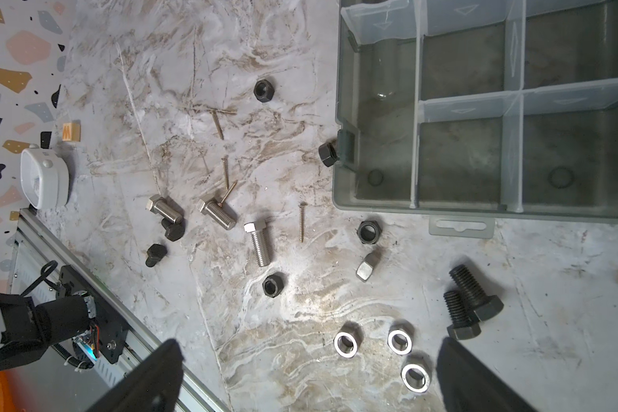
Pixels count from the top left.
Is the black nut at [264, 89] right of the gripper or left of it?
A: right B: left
B: left
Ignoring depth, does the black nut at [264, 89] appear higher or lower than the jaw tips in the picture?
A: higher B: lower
A: higher
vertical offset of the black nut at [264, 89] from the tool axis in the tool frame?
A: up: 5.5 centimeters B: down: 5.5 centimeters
A: up: 5.5 centimeters
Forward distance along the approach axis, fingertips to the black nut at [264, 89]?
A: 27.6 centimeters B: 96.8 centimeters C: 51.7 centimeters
A: 27.6 centimeters
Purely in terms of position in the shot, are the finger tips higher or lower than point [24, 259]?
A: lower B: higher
A: lower
